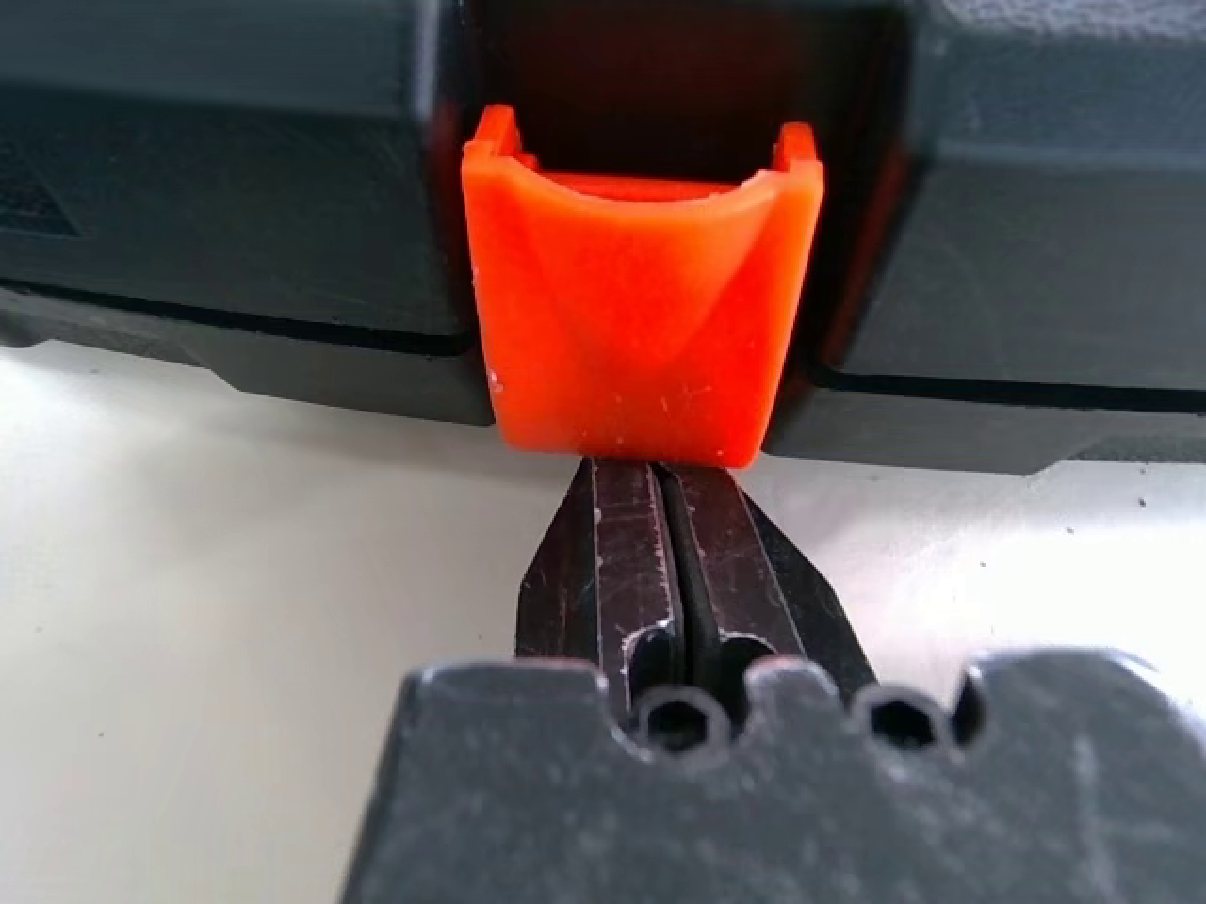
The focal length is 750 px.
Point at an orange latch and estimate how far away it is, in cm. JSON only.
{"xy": [637, 300], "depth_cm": 6.2}
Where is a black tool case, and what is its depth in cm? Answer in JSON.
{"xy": [232, 183], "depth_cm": 6.0}
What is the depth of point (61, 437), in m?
0.113
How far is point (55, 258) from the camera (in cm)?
7.3
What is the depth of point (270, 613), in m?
0.101
